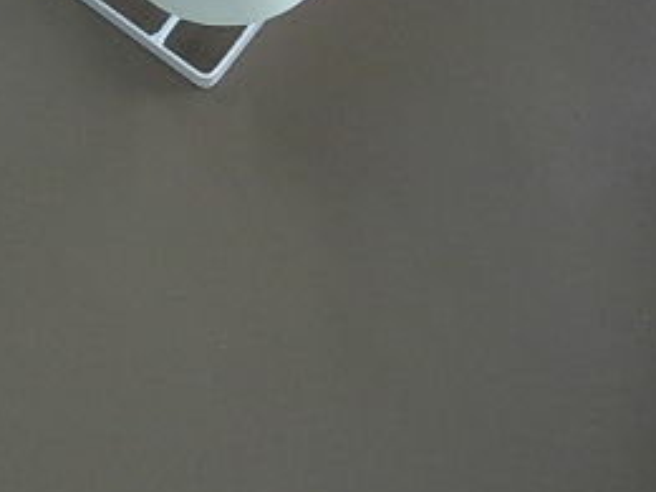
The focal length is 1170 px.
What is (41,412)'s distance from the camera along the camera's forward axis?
1.393 ft

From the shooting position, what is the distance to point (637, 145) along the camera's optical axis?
46.2 centimetres

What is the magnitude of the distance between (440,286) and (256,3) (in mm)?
142

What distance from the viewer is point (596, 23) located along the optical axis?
468 mm

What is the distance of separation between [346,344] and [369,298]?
0.019m

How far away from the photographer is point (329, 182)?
0.448 m

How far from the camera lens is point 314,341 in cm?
43.9

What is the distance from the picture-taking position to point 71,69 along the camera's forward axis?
0.444m

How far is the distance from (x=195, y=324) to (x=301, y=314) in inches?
1.55

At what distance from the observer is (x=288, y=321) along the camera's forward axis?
439 mm

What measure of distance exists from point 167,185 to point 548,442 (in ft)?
0.546

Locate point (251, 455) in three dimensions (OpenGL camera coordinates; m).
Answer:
(-0.028, -0.075, -0.430)

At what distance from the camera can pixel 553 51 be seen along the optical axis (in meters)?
0.465

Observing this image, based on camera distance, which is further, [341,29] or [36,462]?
[341,29]

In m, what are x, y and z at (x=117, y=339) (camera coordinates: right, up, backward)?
(-0.077, -0.035, -0.431)

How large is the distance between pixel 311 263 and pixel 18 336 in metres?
0.112

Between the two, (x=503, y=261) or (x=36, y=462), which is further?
(x=503, y=261)

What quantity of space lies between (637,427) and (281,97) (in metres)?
0.176

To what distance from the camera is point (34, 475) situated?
16.58 inches

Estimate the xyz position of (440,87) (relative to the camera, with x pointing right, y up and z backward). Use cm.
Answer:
(4.3, 6.2, -45.8)
